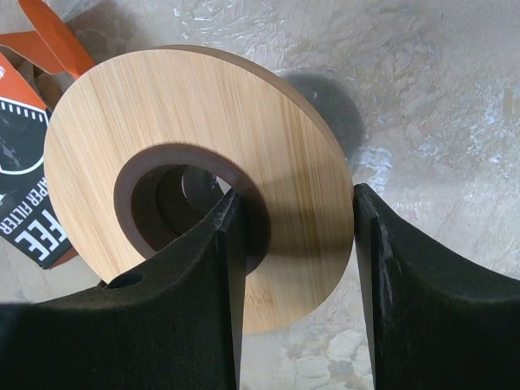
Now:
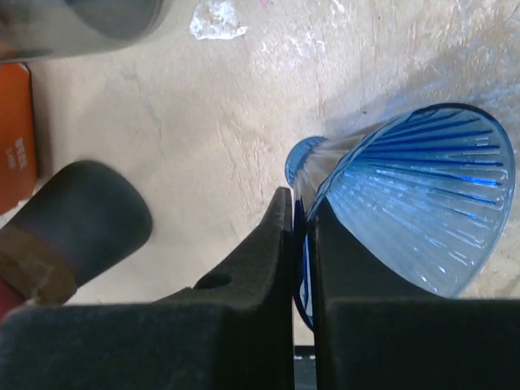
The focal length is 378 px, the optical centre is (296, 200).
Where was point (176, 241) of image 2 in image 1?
hidden
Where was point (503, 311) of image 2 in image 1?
on the gripper
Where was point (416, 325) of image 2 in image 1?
on the gripper
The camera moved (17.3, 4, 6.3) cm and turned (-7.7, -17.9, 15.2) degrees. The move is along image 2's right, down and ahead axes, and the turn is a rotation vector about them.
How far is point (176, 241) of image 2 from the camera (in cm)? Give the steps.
In image 1: hidden, so can't triangulate
Estimated depth ≈ 30.9 cm
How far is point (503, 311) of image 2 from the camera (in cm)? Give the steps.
In image 1: it moves with the camera, so can't triangulate
Estimated depth ≈ 3.7 cm
